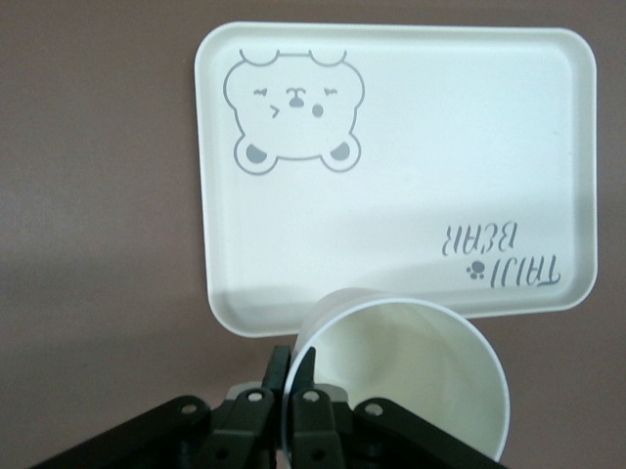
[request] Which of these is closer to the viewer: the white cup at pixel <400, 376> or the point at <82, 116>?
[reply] The nearer one is the white cup at pixel <400, 376>.
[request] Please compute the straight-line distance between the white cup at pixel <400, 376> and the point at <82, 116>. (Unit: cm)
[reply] The distance is about 26.7 centimetres.
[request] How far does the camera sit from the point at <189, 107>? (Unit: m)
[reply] It's 0.270 metres away.
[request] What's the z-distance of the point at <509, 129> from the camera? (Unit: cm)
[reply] It's 30.0 centimetres away.
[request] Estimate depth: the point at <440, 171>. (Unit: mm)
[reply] Depth: 294 millimetres.
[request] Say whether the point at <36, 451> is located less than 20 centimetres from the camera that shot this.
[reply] no
